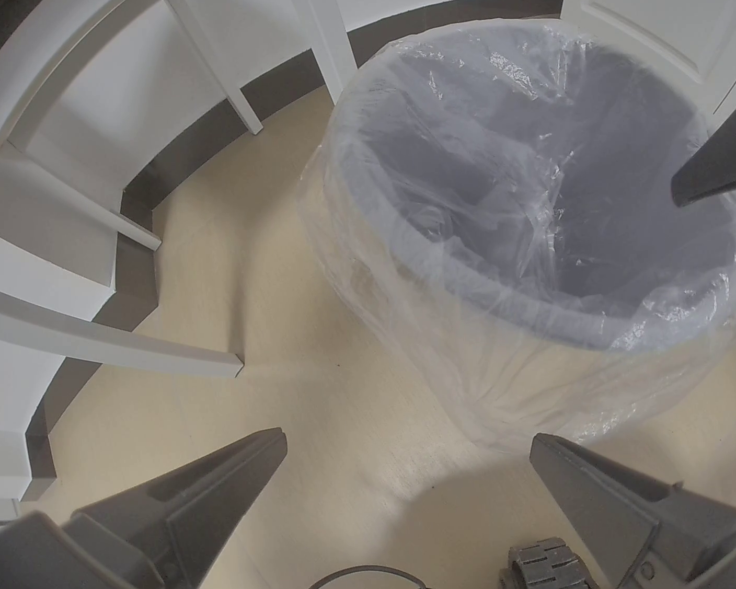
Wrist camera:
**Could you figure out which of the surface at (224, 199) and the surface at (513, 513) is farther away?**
That would be the surface at (224, 199).

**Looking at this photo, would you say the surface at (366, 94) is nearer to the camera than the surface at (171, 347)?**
yep

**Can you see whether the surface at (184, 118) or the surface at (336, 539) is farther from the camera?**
The surface at (184, 118) is the farther one.

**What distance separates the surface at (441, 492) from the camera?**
10.0 in.

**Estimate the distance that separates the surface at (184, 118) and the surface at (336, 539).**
About 30.5 in apart.

